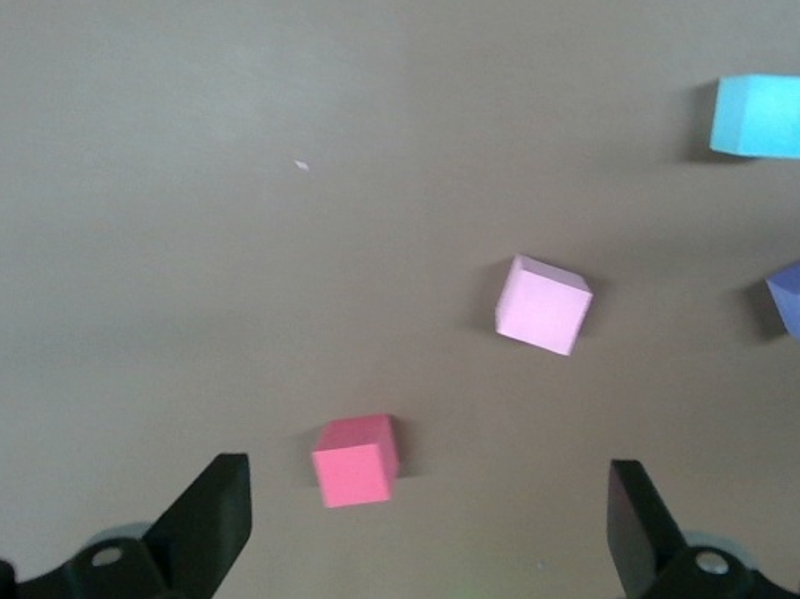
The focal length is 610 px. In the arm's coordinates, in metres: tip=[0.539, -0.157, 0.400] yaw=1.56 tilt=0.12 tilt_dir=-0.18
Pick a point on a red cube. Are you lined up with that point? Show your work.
Red cube: at (355, 459)
Where the gripper would land: (466, 236)
Offset right in the picture ≈ -0.104 m
Offset up in the picture ≈ -0.195 m
Picture right, in the arm's axes = (cos(yaw), sin(yaw)) = (cos(1.56), sin(1.56)) = (0.011, 1.000)
Picture up, in the arm's axes = (-sin(yaw), cos(yaw)) = (-1.000, 0.011)
Move = offset right × picture right + offset up × picture up = -0.104 × (0.011, 1.000) + (-0.195) × (-1.000, 0.011) = (0.194, -0.106) m
Goal = tip + move = (0.539, -0.157) + (0.194, -0.106) = (0.733, -0.263) m
Length of the move = √(0.194² + (-0.106)²) = 0.221 m
Lined up (within 0.02 m)? 0.221 ≥ 0.02, so no
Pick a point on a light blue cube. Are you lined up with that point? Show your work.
Light blue cube: at (766, 115)
Where the gripper would land: (466, 236)
Offset right in the picture ≈ 0.238 m
Offset up in the picture ≈ 0.103 m
Picture right, in the arm's axes = (cos(yaw), sin(yaw)) = (cos(1.56), sin(1.56)) = (0.011, 1.000)
Picture up, in the arm's axes = (-sin(yaw), cos(yaw)) = (-1.000, 0.011)
Move = offset right × picture right + offset up × picture up = 0.238 × (0.011, 1.000) + 0.103 × (-1.000, 0.011) = (-0.100, 0.239) m
Goal = tip + move = (0.539, -0.157) + (-0.100, 0.239) = (0.439, 0.082) m
Length of the move = √((-0.100)² + 0.239²) = 0.259 m
Lined up (within 0.02 m)? 0.259 ≥ 0.02, so no
